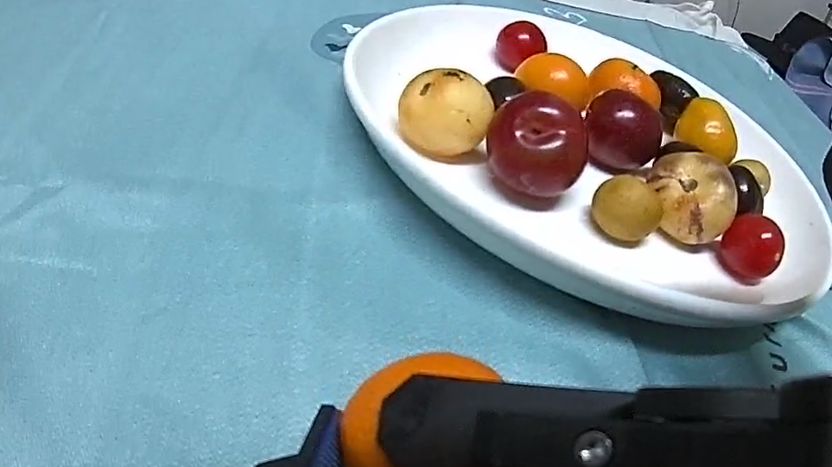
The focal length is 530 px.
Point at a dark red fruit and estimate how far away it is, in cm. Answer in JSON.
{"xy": [538, 140], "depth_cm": 18.6}
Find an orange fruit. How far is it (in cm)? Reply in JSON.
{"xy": [553, 73], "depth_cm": 23.8}
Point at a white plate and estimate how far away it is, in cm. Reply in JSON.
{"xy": [562, 261], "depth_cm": 14.6}
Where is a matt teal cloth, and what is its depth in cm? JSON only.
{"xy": [121, 234], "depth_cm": 15.5}
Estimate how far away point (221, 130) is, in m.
0.20
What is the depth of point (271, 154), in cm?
20.0
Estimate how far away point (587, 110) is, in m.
0.23
